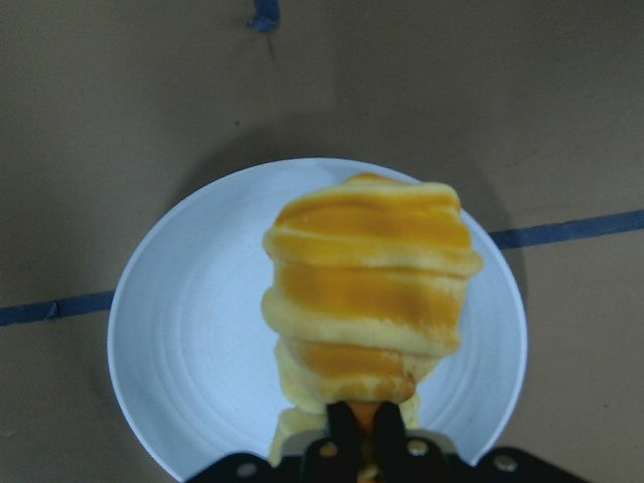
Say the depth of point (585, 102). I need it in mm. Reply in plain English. Somewhere near 215 mm.
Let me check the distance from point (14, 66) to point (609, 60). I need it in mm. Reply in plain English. ~267 mm
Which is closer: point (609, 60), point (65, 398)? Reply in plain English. Point (609, 60) is the nearer one.
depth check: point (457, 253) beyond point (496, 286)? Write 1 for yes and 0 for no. 0
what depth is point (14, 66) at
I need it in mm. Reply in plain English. 207 mm or so.
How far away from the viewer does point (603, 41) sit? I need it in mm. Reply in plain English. I'd say 208 mm.
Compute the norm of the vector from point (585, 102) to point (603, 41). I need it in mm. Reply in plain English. They're about 26 mm apart.
